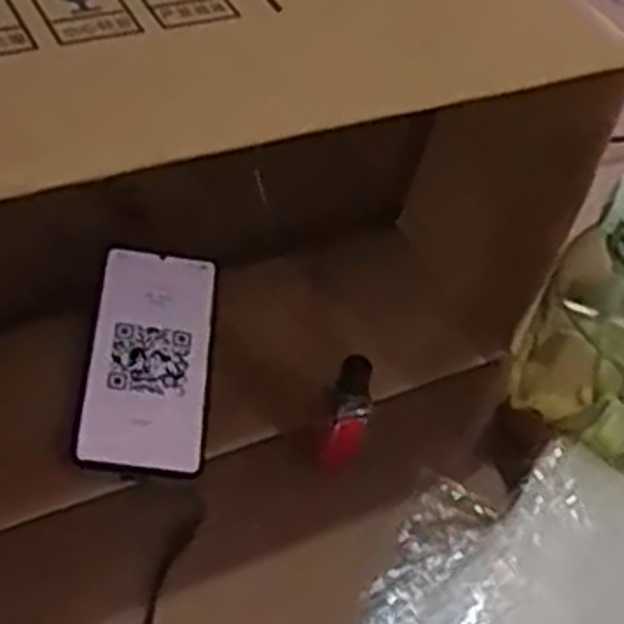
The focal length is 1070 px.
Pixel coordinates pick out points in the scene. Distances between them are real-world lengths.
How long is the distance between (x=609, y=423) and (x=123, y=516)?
271 millimetres

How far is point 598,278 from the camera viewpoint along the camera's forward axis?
611 millimetres

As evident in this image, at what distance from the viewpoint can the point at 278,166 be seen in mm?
659

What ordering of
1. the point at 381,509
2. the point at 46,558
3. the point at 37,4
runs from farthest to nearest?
the point at 381,509 > the point at 46,558 > the point at 37,4

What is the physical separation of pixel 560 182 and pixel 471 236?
11.4 cm

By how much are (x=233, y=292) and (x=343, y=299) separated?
0.268 ft

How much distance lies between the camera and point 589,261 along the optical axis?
60.7 centimetres

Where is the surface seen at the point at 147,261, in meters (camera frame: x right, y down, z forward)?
(-0.106, -0.033, 0.681)

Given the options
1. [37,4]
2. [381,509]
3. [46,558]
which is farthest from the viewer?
[381,509]

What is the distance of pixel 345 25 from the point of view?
0.527 meters

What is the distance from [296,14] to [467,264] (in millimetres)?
277

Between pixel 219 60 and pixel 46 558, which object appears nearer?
pixel 219 60

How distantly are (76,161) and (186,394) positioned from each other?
0.745 feet

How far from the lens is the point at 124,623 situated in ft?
1.839

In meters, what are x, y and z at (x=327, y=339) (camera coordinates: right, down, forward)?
(0.011, 0.020, 0.764)

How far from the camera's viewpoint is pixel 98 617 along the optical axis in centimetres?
55.4

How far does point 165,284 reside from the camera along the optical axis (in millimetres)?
672

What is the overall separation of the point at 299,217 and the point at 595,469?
254 millimetres

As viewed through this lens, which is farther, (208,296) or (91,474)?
(208,296)

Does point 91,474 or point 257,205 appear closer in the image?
point 91,474

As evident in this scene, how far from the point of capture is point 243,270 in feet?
2.371

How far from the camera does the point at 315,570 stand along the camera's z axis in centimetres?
61.5

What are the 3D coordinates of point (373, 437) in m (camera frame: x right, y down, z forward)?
(0.036, 0.075, 0.648)
